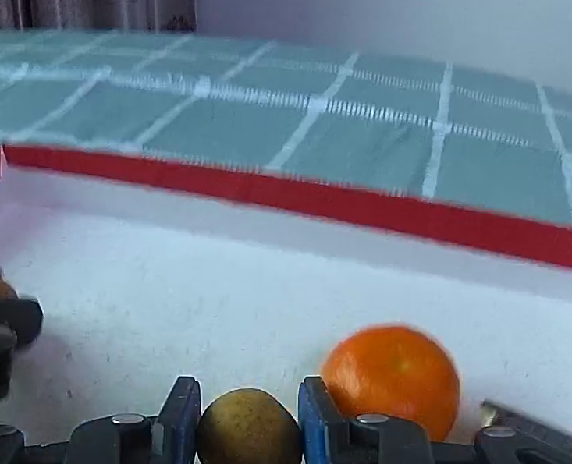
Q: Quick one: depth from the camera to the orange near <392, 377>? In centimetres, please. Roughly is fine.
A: 16
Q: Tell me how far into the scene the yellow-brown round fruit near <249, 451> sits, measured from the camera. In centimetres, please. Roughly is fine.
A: 12
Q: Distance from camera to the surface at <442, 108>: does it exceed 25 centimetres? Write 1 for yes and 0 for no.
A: 1
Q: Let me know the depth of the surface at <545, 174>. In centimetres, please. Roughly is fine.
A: 35
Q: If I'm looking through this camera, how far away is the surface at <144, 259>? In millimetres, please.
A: 254
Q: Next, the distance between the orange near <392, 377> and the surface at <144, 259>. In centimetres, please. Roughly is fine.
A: 13
